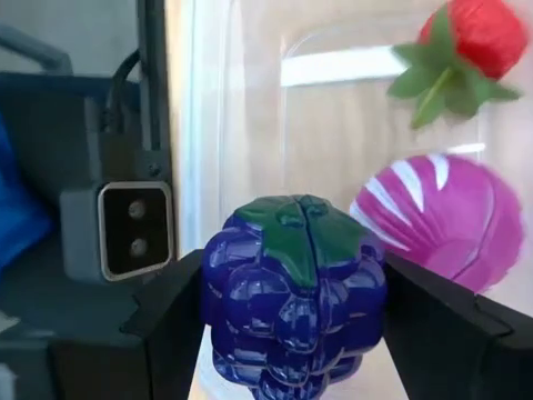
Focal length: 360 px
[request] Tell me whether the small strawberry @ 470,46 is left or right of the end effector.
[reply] Right.
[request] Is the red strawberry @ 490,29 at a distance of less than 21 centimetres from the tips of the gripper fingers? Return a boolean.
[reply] True
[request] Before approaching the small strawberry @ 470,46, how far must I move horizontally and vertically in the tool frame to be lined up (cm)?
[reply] Right by 5.8 centimetres and up by 6.2 centimetres.
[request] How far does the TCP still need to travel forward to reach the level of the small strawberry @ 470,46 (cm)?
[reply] 2.8 centimetres.
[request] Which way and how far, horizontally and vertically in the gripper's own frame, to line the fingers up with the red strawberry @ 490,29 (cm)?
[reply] Right by 6.2 centimetres and up by 6.7 centimetres.
